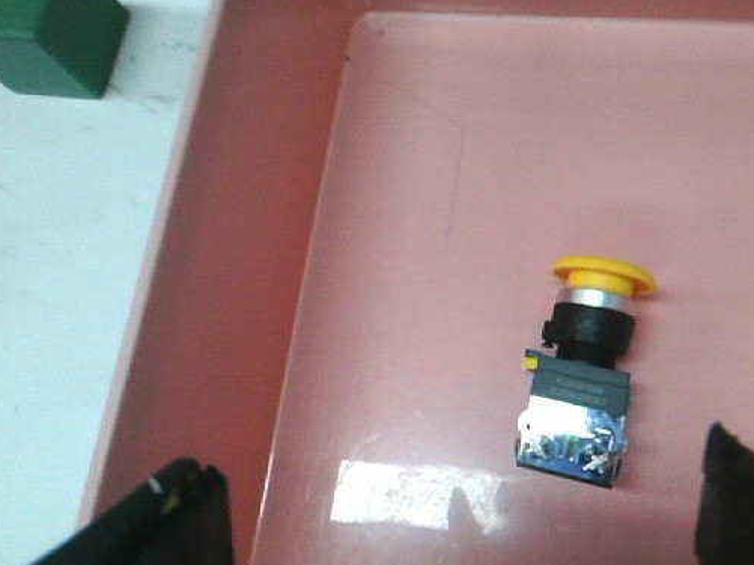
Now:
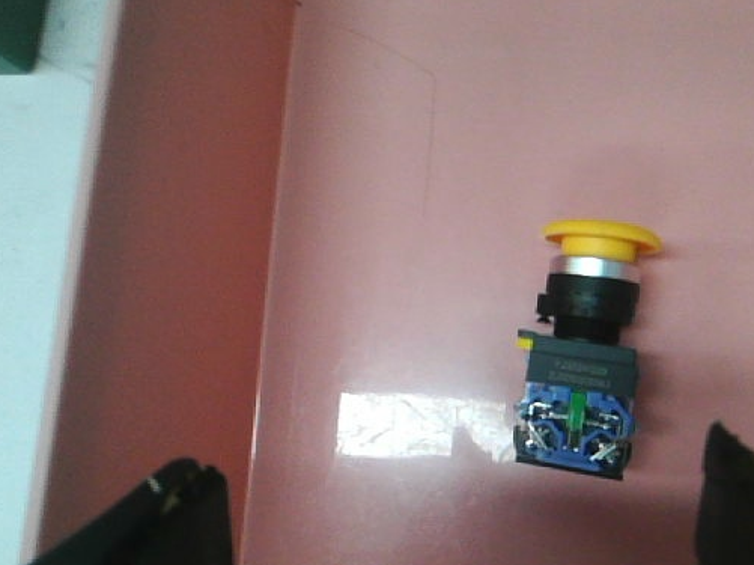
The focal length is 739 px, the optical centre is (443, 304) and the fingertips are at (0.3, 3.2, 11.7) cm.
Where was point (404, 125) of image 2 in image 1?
[433, 169]
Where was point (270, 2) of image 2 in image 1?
[324, 54]
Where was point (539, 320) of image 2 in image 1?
[544, 344]
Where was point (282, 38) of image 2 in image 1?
[331, 86]
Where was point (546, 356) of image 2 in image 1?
[549, 373]
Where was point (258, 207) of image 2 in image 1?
[297, 233]
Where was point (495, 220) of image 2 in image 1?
[510, 257]
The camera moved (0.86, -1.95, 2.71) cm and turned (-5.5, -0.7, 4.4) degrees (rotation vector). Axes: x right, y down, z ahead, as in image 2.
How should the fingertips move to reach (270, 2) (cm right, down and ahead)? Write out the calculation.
In image 1: (324, 54)
Lens distortion: small
Corrected for the turn = (324, 54) rotated by (5.5, 0.7, -4.4) degrees = (307, -17)
Parallax in x = 307 - 270 = 37 px
Pixels from centre = 307 - 443 = -136 px
Depth = (focal length * move right - pixels from centre * move ahead) / parallax = (739 * 0.86 - (-136) * 2.71) / 37 = (635.54 - (-368.56)) / 37 = 1004.1 / 37 = 27.1 cm
Right of the camera = (x - centre x) * depth / focal length = (270 - 443) * 27.1 / 739 = -6.3 cm
Down from the camera = (y - centre y) * depth / focal length = (2 - 304) * 27.1 / 739 = -11.1 cm
From the fingertips = (right, down, depth) - fingertips = (-6.3, -11.1, 27.1) - (0.3, 3.2, 11.7) = (-6.6, -14.3, 15.4) cm
Between the fingers? no
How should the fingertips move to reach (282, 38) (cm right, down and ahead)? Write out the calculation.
In image 1: (331, 86)
Lens distortion: small
Corrected for the turn = (331, 86) rotated by (5.5, 0.7, -4.4) degrees = (317, 16)
Parallax in x = 317 - 282 = 35 px
Pixels from centre = 317 - 443 = -126 px
Depth = (focal length * move right - pixels from centre * move ahead) / parallax = (739 * 0.86 - (-126) * 2.71) / 35 = (635.54 - (-341.46)) / 35 = 977 / 35 = 27.9 cm
Right of the camera = (x - centre x) * depth / focal length = (282 - 443) * 27.9 / 739 = -6.1 cm
Down from the camera = (y - centre y) * depth / focal length = (38 - 304) * 27.9 / 739 = -10.0 cm
From the fingertips = (right, down, depth) - fingertips = (-6.1, -10.0, 27.9) - (0.3, 3.2, 11.7) = (-6.4, -13.2, 16.2) cm
Between the fingers? no
